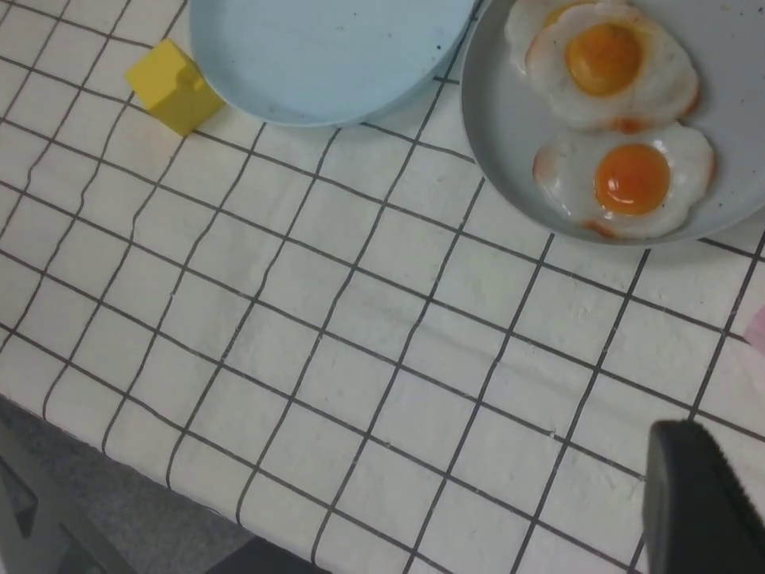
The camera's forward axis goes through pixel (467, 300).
1. quick one: x, y, z of the fried egg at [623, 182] from the camera in cm? axes x right, y up, z backward.
(7.8, 5.9, -36.2)
